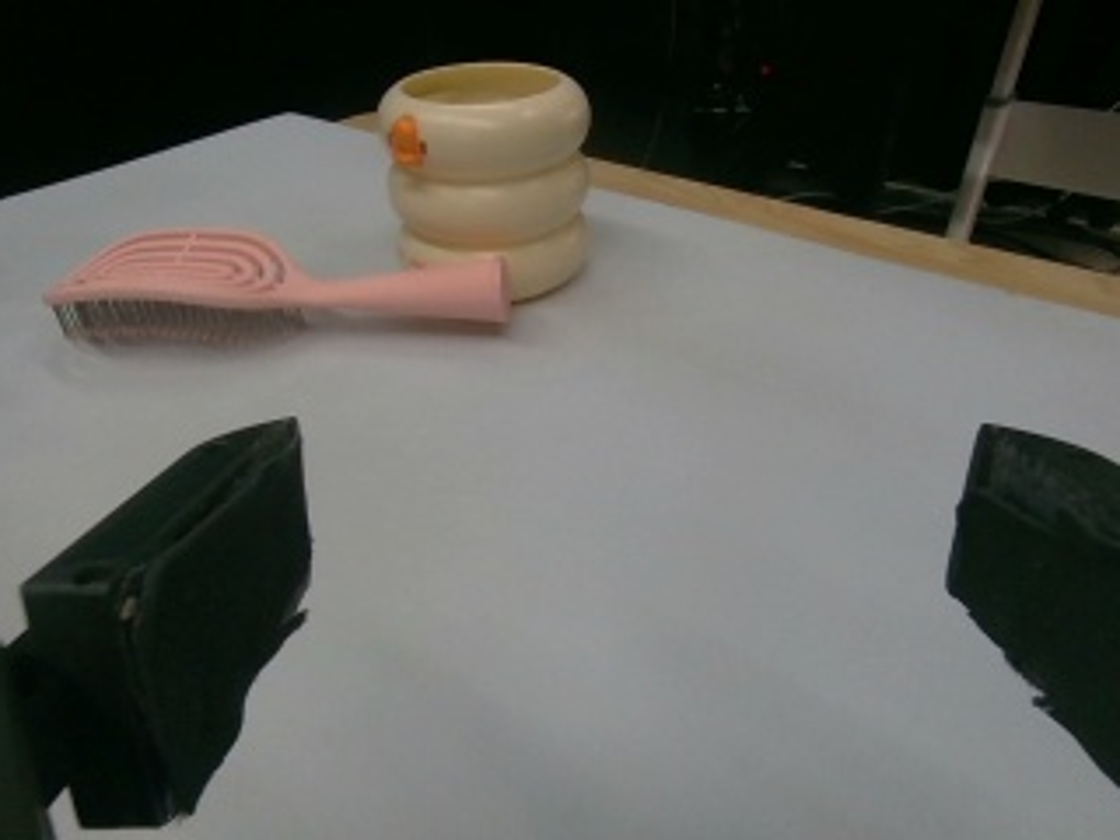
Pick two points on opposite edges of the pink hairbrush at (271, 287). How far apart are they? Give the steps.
True size ~ 21.0 cm
Endpoints: (54, 287), (505, 287)
Apparent size = 505 - 54 = 451 px
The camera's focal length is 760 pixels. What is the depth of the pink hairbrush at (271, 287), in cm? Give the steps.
Depth = focal length * true size / apparent size = 760 * 21.0 / 451 = 35.4 cm
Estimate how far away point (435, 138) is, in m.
0.332
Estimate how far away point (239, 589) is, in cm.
7.3
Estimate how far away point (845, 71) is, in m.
1.784
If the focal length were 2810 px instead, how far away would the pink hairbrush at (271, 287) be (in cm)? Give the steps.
Depth = focal length * true size / apparent size = 2810 * 21.0 / 451 = 130.8 cm
